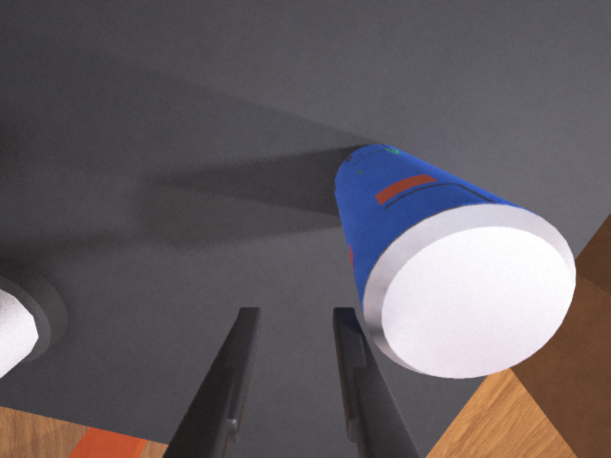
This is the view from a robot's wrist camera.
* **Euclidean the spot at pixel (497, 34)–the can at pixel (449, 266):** 17 centimeters.
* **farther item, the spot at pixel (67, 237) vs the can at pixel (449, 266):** The spot at pixel (67, 237).
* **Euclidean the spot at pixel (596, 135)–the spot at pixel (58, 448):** 217 centimeters.
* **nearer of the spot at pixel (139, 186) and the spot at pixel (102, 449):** The spot at pixel (139, 186).
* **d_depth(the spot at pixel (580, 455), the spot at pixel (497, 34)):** 31 centimeters.
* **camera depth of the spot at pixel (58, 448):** 144 centimeters.
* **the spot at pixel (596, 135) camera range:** 18 centimeters.
